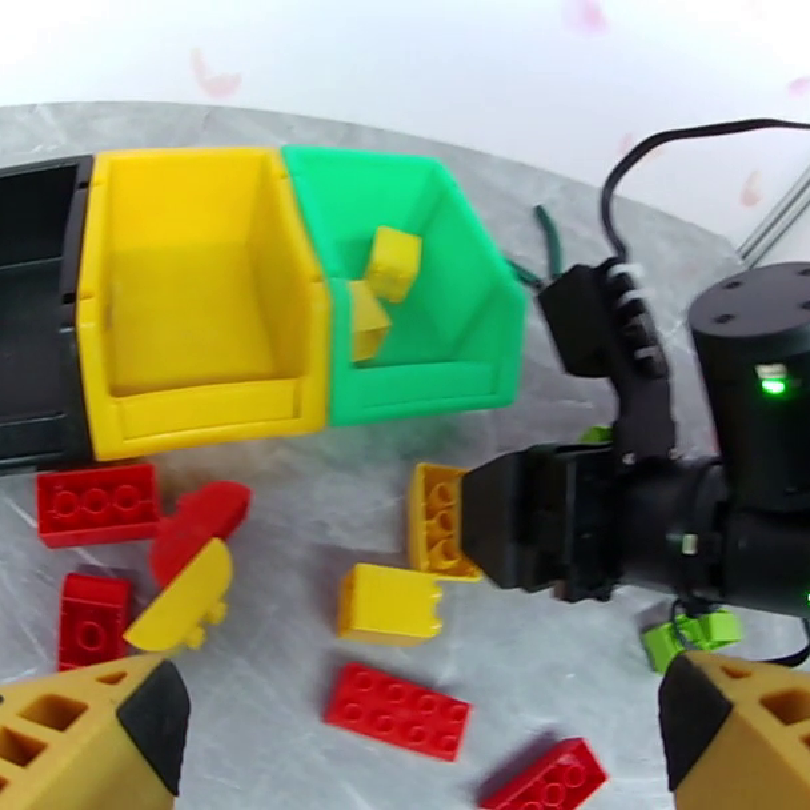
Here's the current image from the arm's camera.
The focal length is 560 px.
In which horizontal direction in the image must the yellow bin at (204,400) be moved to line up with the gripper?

right

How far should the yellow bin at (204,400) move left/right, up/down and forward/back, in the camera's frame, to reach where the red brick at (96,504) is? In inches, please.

left 2.1 inches; down 1.9 inches; back 0.8 inches

